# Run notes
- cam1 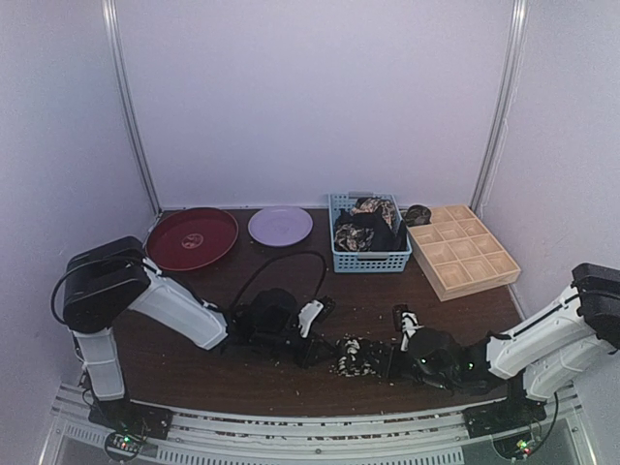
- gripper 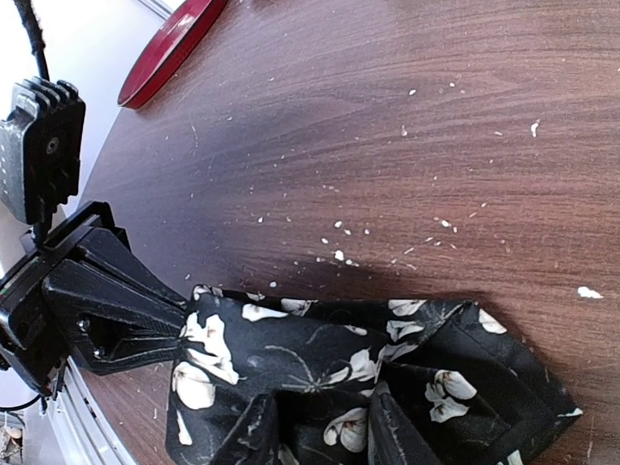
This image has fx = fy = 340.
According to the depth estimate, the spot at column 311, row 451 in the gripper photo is 8.0 centimeters from the camera.
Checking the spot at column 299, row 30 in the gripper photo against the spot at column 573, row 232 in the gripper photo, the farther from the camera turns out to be the spot at column 299, row 30 in the gripper photo.
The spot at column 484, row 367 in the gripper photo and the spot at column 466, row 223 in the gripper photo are 5.5 centimeters apart.
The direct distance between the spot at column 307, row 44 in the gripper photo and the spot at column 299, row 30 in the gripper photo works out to 3.2 centimeters.
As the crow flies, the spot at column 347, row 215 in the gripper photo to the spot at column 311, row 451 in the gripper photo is 10.4 centimeters.
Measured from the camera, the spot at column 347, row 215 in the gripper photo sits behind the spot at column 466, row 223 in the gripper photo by 3.7 centimeters.
